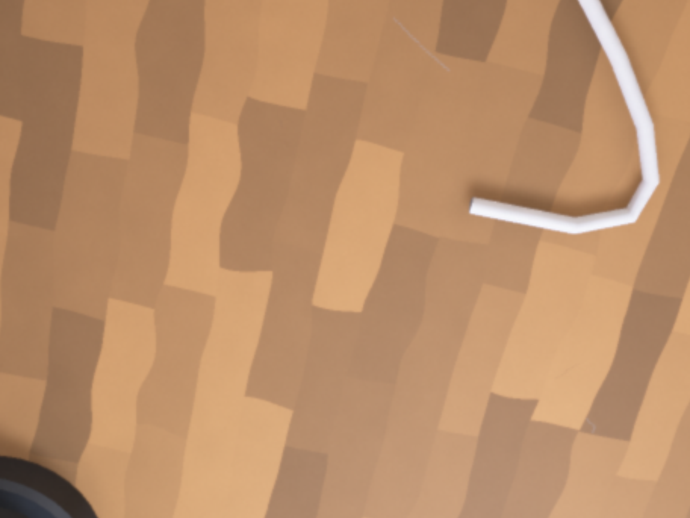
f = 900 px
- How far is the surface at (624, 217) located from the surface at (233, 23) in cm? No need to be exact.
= 17
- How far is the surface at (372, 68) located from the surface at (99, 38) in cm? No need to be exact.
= 10
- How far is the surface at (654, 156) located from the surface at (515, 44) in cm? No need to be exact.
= 7
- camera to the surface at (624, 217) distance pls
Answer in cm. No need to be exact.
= 35
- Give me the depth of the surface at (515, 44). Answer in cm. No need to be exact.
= 34
